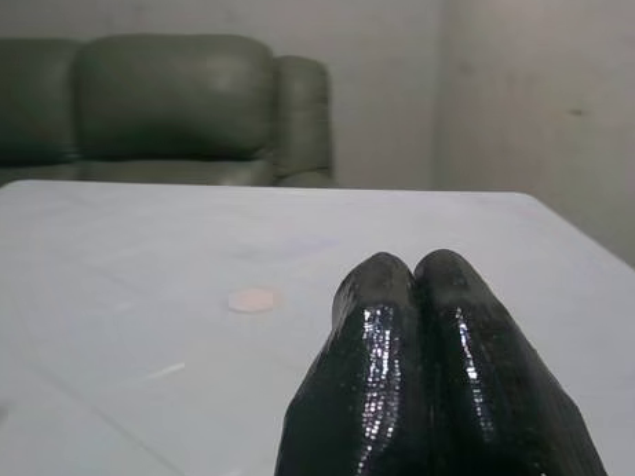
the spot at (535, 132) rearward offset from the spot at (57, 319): 563 mm
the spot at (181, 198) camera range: 871 mm
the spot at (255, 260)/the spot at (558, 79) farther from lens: the spot at (558, 79)
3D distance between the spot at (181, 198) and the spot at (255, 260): 349 mm
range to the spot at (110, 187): 915 mm
